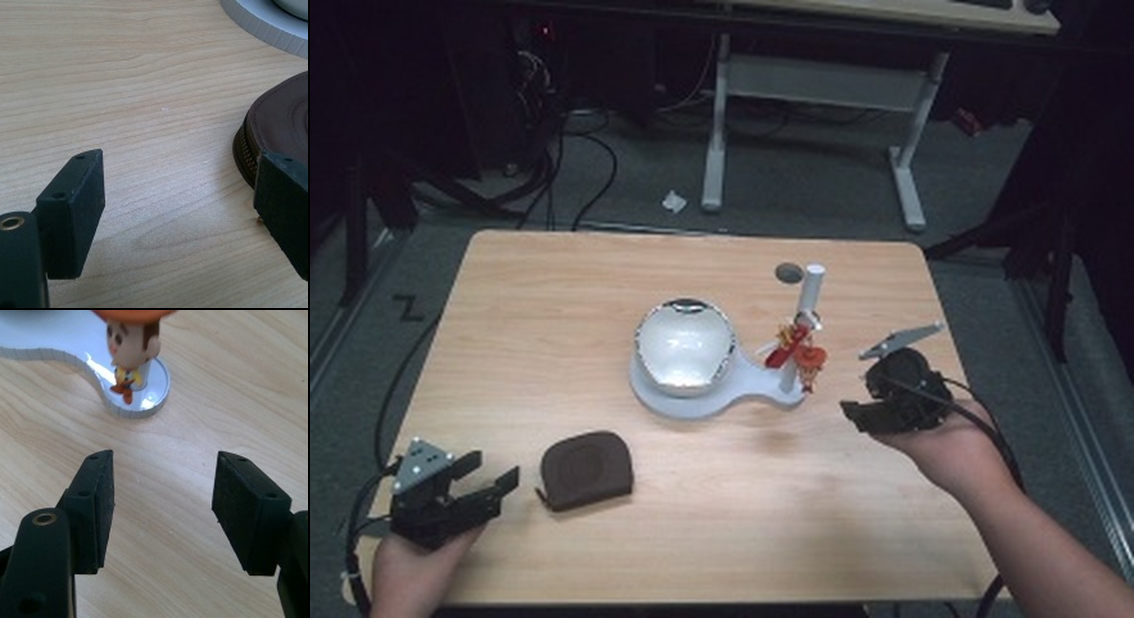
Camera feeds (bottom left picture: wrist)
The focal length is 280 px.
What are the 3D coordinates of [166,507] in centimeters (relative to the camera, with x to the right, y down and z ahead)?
(0.9, 3.4, 22.4)

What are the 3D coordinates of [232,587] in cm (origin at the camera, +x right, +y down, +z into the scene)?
(6.0, 9.5, 21.7)

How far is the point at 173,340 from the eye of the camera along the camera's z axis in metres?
0.262

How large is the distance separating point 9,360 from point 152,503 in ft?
0.567

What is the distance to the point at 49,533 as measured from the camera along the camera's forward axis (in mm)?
63

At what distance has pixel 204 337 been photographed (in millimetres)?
268

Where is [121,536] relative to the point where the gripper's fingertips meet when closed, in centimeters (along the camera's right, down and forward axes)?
(-2.9, 4.9, 10.1)

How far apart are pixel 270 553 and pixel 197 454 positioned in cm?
16.4

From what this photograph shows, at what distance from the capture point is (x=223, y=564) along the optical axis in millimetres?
220

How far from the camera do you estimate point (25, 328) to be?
0.747ft

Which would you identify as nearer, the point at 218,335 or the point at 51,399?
the point at 51,399

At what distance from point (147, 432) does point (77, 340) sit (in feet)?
0.319

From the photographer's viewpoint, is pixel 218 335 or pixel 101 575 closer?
pixel 101 575

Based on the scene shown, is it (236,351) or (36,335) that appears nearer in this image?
(36,335)

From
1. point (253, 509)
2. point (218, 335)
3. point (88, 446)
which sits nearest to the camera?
point (253, 509)

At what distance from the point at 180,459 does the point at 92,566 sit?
0.547ft

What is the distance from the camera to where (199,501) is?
9.00 inches

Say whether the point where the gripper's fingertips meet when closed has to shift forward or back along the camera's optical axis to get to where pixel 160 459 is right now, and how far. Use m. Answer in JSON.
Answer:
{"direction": "forward", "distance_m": 0.120}

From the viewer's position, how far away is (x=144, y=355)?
0.136 metres

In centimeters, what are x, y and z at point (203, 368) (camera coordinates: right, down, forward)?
(4.5, -8.8, 25.9)

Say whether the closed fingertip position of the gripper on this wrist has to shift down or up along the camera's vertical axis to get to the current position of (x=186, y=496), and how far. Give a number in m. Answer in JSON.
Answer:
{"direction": "down", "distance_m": 0.020}

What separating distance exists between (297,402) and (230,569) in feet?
0.542

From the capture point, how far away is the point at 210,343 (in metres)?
0.267

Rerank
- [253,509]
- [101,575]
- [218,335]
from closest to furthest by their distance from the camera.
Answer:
1. [253,509]
2. [101,575]
3. [218,335]

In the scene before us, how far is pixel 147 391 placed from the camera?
23.0 cm

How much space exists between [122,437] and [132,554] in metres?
0.094

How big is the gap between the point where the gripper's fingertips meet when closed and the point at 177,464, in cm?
12.2
